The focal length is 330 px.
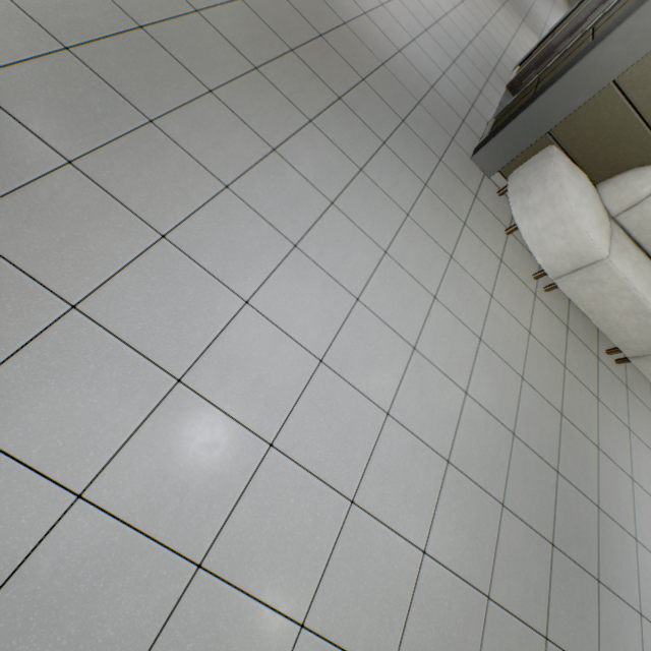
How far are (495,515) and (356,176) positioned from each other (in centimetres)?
246

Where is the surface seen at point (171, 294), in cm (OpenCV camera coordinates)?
(-71, -14, 150)

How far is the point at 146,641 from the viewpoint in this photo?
1093 mm

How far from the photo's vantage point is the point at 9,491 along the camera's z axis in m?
1.06

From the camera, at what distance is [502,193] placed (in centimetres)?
343

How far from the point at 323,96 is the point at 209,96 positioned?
986mm

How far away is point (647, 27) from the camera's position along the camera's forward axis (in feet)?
7.59

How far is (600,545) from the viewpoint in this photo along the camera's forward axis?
237 centimetres

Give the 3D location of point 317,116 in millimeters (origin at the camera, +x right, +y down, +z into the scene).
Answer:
(-57, -1572, 2447)

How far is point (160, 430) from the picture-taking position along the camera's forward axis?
1.31m

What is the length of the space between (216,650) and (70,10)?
3.07 meters

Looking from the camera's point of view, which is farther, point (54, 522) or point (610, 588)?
point (610, 588)

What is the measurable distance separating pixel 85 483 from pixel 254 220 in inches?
56.4

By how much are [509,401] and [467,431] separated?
0.55m

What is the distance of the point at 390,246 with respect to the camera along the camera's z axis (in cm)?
235

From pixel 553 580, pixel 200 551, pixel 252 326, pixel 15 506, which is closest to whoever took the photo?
pixel 15 506

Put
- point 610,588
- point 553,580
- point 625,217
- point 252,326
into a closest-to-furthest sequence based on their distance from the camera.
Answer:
1. point 252,326
2. point 553,580
3. point 610,588
4. point 625,217

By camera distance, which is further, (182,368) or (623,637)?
(623,637)

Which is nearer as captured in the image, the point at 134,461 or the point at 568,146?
the point at 134,461

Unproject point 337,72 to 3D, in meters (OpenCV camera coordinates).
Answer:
(0.10, -2.15, 2.77)

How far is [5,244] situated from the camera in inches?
49.9

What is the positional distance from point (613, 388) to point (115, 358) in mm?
4256

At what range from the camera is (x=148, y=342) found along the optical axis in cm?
139
